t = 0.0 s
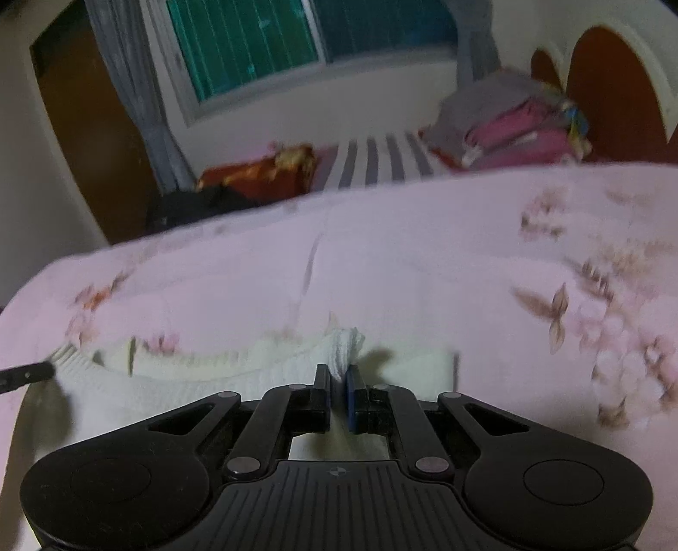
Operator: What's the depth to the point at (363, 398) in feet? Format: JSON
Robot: {"estimate_ft": 0.3}
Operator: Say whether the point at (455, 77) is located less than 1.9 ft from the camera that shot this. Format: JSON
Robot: {"estimate": false}
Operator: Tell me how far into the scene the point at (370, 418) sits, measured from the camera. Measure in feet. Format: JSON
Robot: {"estimate_ft": 0.3}
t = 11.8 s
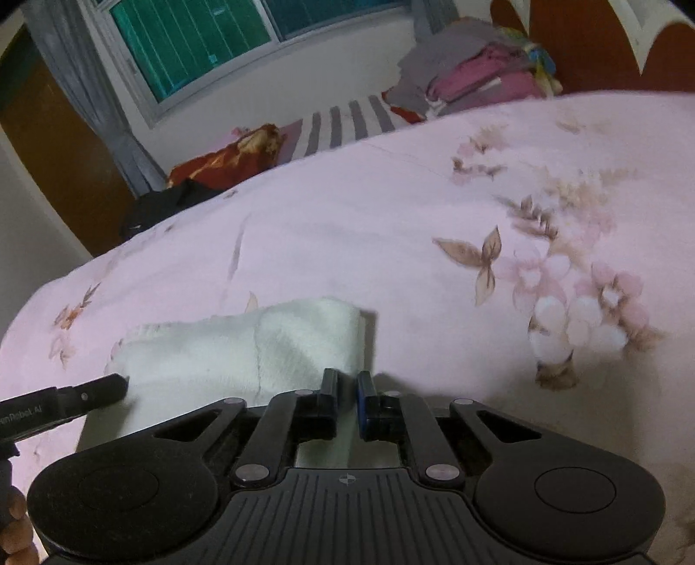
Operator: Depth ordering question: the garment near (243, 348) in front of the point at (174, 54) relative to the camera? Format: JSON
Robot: {"estimate": true}
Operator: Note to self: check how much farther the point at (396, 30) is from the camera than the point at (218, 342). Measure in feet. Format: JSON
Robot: {"estimate_ft": 3.5}
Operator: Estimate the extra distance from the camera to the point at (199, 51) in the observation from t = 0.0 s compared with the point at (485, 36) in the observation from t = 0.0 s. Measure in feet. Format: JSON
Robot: {"estimate_ft": 0.8}
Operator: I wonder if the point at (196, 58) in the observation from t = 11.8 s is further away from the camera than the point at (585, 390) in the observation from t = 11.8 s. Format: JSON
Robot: {"estimate": true}
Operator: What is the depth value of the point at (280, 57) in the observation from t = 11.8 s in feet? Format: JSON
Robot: {"estimate_ft": 4.3}
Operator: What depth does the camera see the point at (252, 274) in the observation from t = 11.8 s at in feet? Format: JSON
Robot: {"estimate_ft": 0.9}
